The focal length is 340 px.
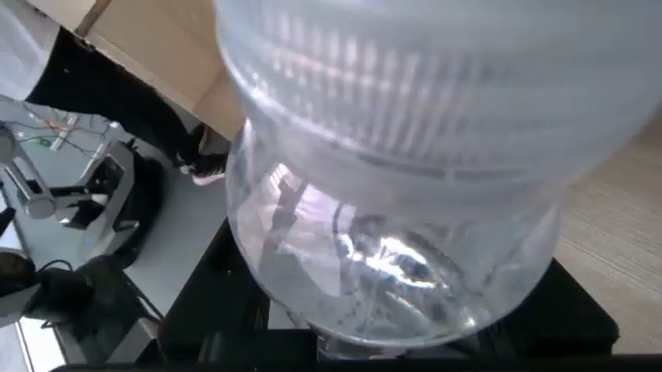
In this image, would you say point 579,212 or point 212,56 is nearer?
point 579,212

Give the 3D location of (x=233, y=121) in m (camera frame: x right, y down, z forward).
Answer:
(-0.203, -0.133, 0.703)

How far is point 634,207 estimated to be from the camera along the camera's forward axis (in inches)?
14.47

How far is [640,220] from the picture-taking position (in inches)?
14.22

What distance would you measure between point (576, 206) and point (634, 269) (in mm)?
81

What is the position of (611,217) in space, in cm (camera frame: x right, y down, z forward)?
(31.4, 3.6, 37.3)

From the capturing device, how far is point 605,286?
35.5 cm

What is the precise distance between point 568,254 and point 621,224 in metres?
0.062

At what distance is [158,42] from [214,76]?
0.461 ft

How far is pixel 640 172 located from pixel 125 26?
82.8cm

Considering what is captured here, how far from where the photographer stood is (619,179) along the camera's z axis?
0.382m

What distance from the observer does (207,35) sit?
0.737 metres

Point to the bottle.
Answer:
[393, 196]

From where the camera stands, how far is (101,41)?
61.6 centimetres

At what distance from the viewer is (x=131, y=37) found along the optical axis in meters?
0.645

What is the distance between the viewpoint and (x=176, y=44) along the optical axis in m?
0.707
